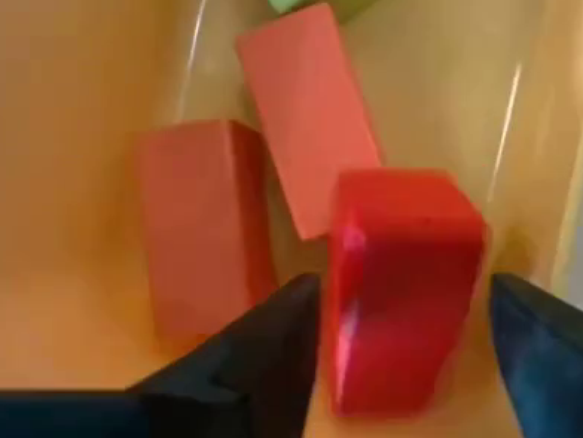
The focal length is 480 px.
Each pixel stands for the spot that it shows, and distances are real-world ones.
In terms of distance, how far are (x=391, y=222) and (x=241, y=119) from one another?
8.9 cm

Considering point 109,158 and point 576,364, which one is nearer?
point 576,364

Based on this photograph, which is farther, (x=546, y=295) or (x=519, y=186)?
(x=519, y=186)

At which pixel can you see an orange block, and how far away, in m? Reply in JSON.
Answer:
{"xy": [311, 118], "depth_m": 0.128}

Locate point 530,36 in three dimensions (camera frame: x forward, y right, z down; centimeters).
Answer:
(14.1, 7.5, -5.8)

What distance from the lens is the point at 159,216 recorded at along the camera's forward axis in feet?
0.461

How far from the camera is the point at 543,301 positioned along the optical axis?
3.27 inches

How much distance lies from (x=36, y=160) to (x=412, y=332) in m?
0.101

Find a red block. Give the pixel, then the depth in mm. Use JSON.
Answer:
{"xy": [399, 291], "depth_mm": 94}

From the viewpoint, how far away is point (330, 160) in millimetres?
126

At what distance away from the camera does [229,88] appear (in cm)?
16.4

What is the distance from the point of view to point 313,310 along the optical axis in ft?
0.298

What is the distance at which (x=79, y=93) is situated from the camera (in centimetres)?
13.8

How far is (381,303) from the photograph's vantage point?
0.095 metres

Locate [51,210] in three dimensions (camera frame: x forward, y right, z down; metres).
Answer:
(0.136, -0.062, -0.002)

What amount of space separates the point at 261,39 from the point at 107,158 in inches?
2.26

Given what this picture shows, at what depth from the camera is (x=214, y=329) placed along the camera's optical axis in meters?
0.139

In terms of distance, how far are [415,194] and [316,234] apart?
0.110 feet

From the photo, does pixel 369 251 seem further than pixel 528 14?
No
